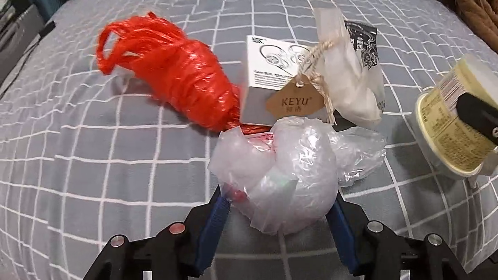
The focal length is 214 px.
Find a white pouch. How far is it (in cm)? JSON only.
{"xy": [350, 82], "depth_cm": 14.1}
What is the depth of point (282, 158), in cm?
7.9
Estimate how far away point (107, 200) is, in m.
0.129
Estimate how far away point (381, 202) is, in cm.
14.4
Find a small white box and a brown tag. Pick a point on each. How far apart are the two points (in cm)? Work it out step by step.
Small white box: pixel (274, 78), depth ≈ 14.2 cm
Brown tag: pixel (294, 105), depth ≈ 14.7 cm
Gap across the image ≈ 2.3 cm
Depth gap = 14.7 - 14.2 = 0.5 cm
Straight-line distance = √(gap across the image² + depth gap²) = √(2.3² + 0.5²) = 2.4 cm
